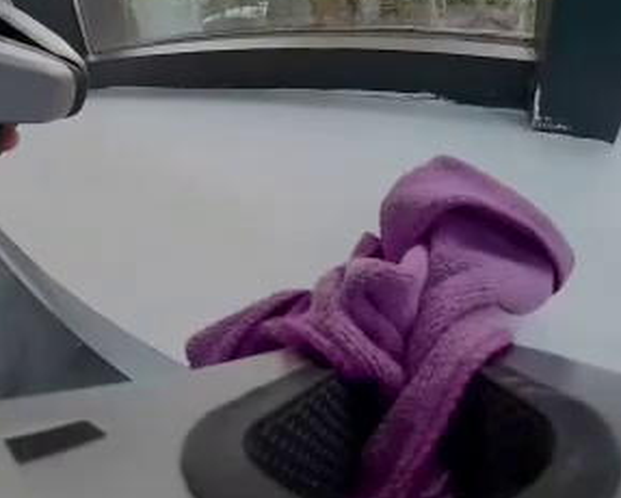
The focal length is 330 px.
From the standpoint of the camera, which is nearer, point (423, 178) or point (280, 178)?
point (423, 178)

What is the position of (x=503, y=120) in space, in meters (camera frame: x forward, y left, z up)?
(0.229, -0.162, 0.107)

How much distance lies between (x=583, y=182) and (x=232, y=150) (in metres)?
0.276

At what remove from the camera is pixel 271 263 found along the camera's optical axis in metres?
0.184

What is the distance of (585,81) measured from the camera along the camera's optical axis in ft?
0.513

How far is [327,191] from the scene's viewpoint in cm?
21.4

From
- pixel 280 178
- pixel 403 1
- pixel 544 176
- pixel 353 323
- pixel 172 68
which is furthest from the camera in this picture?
pixel 172 68

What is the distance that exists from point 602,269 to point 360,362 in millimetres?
134

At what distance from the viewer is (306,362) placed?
92mm

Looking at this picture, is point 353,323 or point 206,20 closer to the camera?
point 353,323

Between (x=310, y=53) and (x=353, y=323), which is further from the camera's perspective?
(x=310, y=53)

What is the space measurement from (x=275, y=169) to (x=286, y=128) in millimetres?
64

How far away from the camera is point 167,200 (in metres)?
0.248

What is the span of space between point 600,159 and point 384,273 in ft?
0.693

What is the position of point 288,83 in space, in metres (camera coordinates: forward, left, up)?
(0.344, 0.032, 0.183)

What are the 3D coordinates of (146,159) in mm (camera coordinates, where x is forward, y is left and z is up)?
(305, 159, 77)

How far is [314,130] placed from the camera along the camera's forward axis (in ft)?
0.900

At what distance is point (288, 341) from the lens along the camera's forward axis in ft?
0.331

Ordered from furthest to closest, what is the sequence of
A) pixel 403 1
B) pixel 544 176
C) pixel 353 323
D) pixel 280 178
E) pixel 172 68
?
pixel 172 68 → pixel 403 1 → pixel 280 178 → pixel 544 176 → pixel 353 323

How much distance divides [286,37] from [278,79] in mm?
64

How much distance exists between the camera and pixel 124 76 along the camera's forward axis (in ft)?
1.604

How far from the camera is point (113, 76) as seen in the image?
0.504m

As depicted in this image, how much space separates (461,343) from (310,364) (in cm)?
4.0
